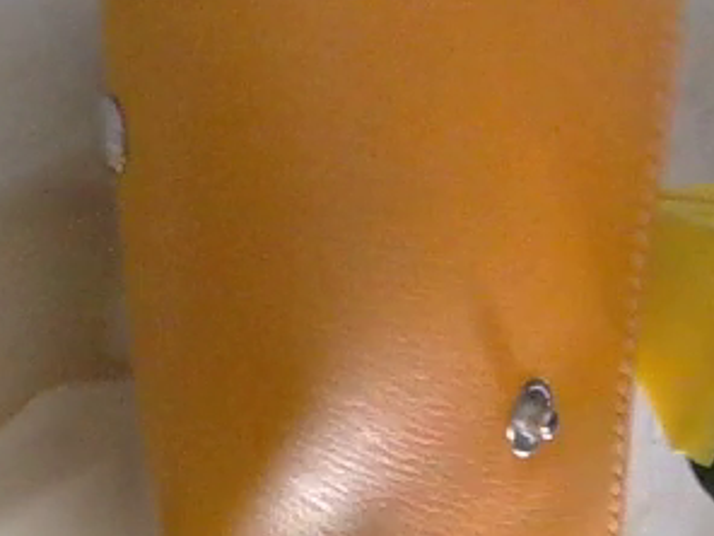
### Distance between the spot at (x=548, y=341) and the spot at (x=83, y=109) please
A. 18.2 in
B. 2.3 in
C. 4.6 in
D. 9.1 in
B

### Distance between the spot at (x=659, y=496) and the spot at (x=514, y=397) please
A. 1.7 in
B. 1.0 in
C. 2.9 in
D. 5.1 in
D

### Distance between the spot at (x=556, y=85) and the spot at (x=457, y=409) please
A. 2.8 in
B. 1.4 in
B

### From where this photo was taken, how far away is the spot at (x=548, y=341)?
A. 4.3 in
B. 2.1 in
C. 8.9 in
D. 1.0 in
A

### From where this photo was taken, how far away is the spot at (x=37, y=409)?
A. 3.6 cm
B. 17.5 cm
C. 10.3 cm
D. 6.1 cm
C

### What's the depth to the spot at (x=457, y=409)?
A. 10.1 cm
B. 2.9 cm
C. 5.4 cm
A

